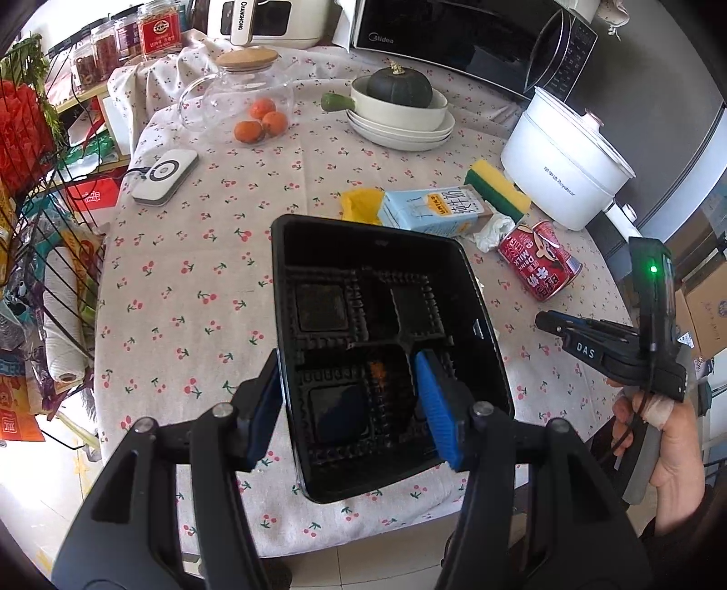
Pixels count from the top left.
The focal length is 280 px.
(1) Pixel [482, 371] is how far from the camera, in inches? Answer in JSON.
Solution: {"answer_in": 5.3}
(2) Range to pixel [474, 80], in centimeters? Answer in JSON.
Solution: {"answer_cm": 39.6}
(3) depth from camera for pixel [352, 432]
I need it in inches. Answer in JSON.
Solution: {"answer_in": 4.3}
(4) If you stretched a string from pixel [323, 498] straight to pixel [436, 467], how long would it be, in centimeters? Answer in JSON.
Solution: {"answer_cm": 15.4}
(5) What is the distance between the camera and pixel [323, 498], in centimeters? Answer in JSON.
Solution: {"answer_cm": 7.8}
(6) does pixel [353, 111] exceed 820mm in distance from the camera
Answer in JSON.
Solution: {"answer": false}
